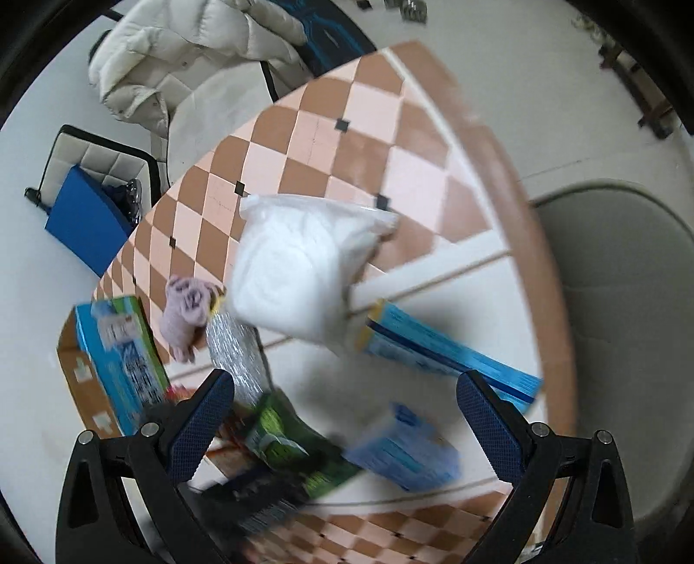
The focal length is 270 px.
**Question:** What's the z-distance of point (328, 389) from the camera (centimeters)? Roughly is fine. Reply in plain English.
**Answer:** The camera sees point (328, 389) at a depth of 21 cm.

**Question:** So how far away from us is point (437, 466) in this picture (centimeters)? Roughly is fine. Reply in plain English.
**Answer:** In this image, the depth of point (437, 466) is roughly 19 cm.

**Question:** Using depth, how far is point (198, 187) from point (437, 466) (centimeters)? Roughly is fine. Reply in plain English.
**Answer:** In the real scene, point (198, 187) and point (437, 466) are separated by 35 cm, point to point.

**Question:** What's the depth of point (231, 331) in this frame (centimeters)? Roughly is fine. Reply in plain English.
**Answer:** Point (231, 331) sits 23 cm from the camera.

**Question:** Between point (198, 187) and point (492, 211), which is at greater depth? Reply in plain English.
**Answer:** Between point (198, 187) and point (492, 211), the one lying at greater depth is point (198, 187).

**Question:** Measure how far point (259, 371) and point (492, 211) are from each other. (in centimeters) Roughly is fine. Reply in plain English.
**Answer:** As the crow flies, point (259, 371) to point (492, 211) is 23 cm.

**Question:** Give me the depth of point (344, 483). (in centimeters) Roughly is fine. Reply in plain English.
**Answer:** The distance between the lens and point (344, 483) is 22 cm.

**Question:** Give me the depth of point (259, 371). (in centimeters) Roughly is fine. Reply in plain English.
**Answer:** The distance from the camera to point (259, 371) comes out to 23 cm.

